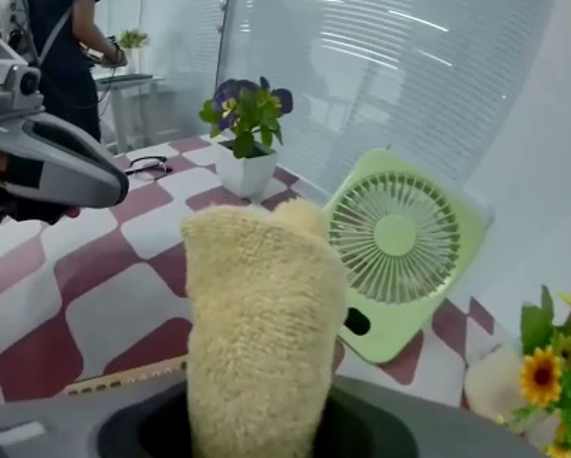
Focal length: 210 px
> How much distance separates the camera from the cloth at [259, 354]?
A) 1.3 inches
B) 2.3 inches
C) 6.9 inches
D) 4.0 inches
B
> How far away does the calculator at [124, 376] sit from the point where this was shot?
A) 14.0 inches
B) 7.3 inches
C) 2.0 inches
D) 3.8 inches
D
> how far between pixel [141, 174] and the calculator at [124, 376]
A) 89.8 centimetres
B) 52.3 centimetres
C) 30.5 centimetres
C
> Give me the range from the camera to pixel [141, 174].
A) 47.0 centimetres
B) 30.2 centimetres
B
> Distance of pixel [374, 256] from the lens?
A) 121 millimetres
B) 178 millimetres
B
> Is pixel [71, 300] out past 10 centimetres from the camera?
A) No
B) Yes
B
